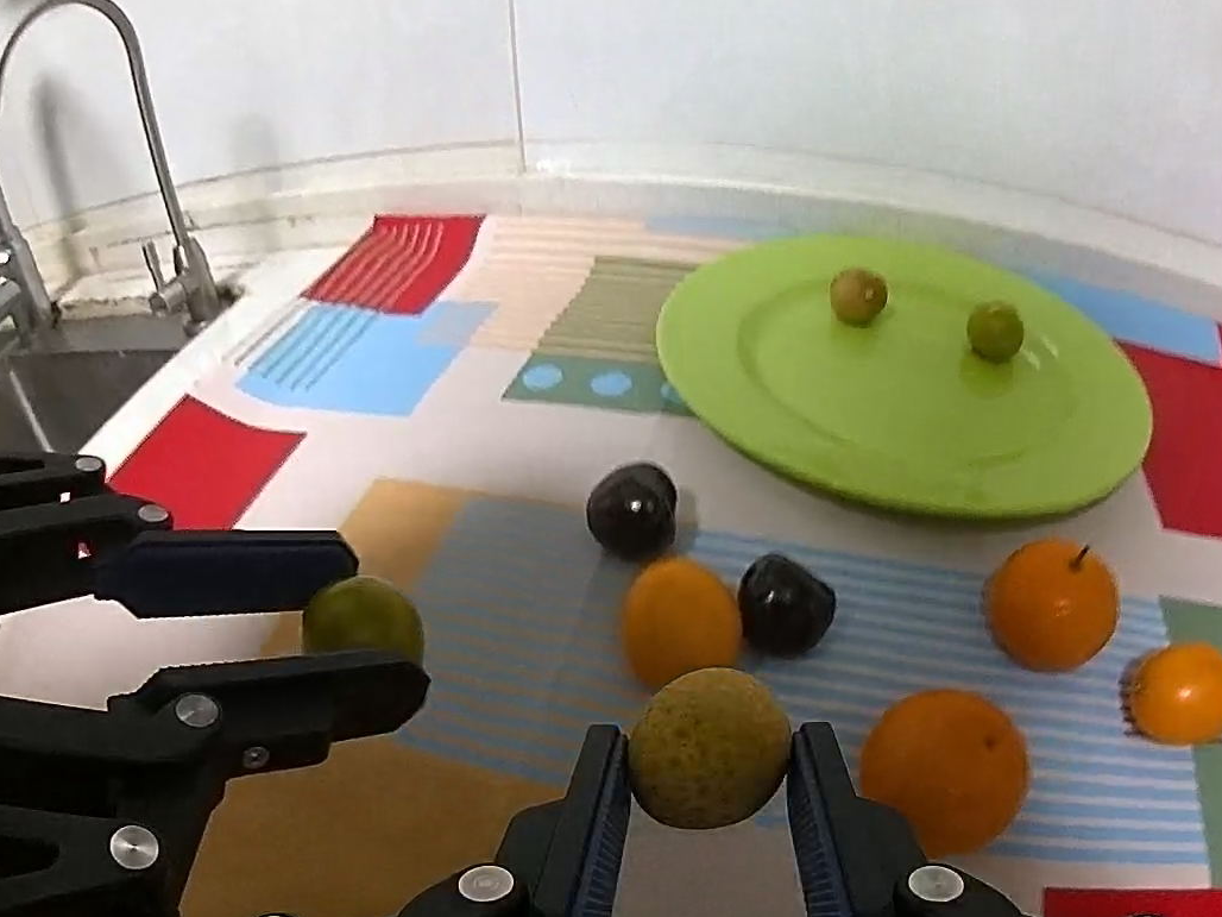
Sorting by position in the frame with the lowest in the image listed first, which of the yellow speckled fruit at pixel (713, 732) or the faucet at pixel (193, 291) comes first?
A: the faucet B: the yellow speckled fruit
B: the yellow speckled fruit
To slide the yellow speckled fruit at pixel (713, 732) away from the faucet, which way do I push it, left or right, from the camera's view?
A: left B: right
B: right
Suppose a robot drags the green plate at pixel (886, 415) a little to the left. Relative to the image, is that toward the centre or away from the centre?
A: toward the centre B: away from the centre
A: toward the centre
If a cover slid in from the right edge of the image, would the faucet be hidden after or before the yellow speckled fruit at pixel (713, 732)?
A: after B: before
A: after
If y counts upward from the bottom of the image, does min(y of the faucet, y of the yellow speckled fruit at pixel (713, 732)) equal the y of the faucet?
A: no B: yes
A: no
